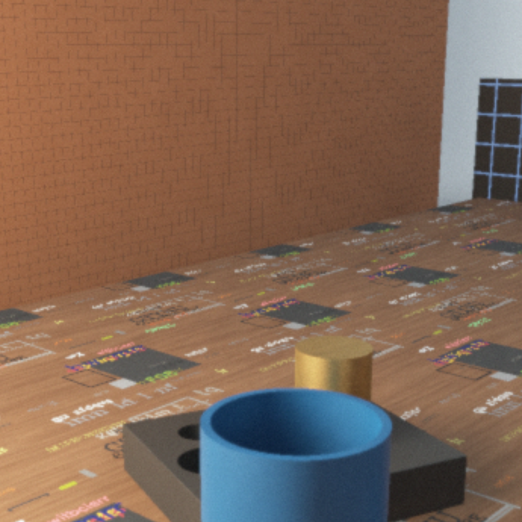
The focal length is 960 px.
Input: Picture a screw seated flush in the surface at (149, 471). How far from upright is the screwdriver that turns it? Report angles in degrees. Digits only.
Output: 90
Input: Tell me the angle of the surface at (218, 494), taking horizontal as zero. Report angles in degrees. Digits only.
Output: 90
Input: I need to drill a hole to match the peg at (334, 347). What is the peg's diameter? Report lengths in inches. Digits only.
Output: 1.6
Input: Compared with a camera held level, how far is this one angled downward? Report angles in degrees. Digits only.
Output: 13
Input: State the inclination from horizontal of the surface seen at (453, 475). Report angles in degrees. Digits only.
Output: 90
